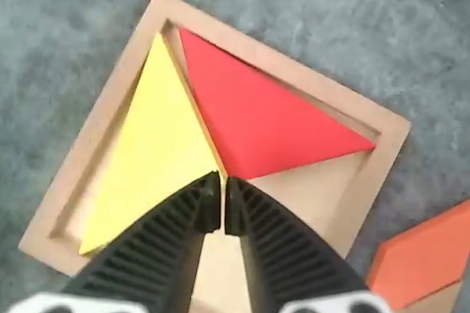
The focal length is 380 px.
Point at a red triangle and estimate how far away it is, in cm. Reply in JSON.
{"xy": [265, 130], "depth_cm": 16.3}
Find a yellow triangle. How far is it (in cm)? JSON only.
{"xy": [163, 151], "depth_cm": 16.2}
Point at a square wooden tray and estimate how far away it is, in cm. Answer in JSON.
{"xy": [331, 194], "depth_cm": 16.7}
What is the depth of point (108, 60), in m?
0.173
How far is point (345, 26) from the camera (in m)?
0.174
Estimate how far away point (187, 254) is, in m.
0.095
